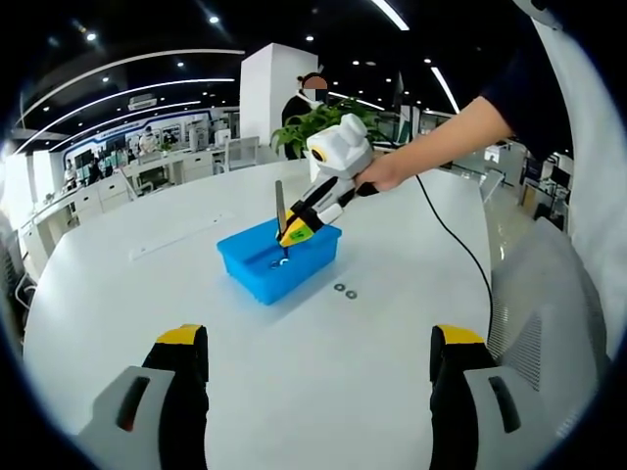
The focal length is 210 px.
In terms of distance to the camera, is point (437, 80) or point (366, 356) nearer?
point (366, 356)

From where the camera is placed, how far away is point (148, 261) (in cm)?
30.6

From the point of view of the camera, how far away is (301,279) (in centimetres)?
29.1

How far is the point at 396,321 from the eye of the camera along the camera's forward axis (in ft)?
0.755

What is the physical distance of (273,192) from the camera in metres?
0.681

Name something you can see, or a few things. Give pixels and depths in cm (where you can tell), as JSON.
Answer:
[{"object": "smooth rectangular plastic container", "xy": [265, 278], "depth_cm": 22.7}, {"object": "upright tweezers", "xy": [280, 203]}]

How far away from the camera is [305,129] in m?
0.641

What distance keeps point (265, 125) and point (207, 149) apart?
0.968 meters

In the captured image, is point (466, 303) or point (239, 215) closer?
point (466, 303)

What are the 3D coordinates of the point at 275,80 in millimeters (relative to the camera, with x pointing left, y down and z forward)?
(633, -2370, 2459)

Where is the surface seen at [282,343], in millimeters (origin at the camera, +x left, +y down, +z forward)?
(38, 118, 204)

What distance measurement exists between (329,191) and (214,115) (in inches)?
250.14

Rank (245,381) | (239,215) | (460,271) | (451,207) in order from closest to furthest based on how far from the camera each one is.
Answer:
(245,381)
(460,271)
(239,215)
(451,207)

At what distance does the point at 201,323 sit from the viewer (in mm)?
214

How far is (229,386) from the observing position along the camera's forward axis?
149 millimetres

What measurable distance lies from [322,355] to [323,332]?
0.032 metres

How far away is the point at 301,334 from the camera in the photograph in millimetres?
216

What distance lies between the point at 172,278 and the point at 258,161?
2.590 m
